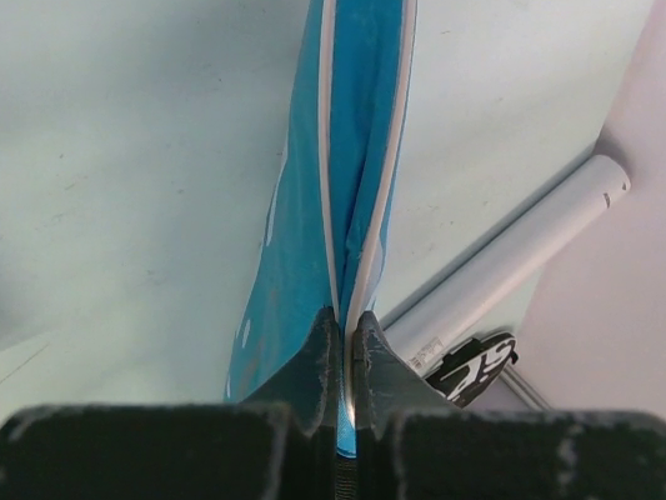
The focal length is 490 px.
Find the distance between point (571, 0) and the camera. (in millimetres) Roughly 419 millimetres
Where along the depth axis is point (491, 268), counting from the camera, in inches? Roughly 23.3 inches
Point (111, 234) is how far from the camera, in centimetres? Roughly 31.3 centimetres
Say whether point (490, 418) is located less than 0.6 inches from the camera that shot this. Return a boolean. False
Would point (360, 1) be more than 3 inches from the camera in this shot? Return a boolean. True
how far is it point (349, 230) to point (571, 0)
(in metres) Roughly 0.399 metres
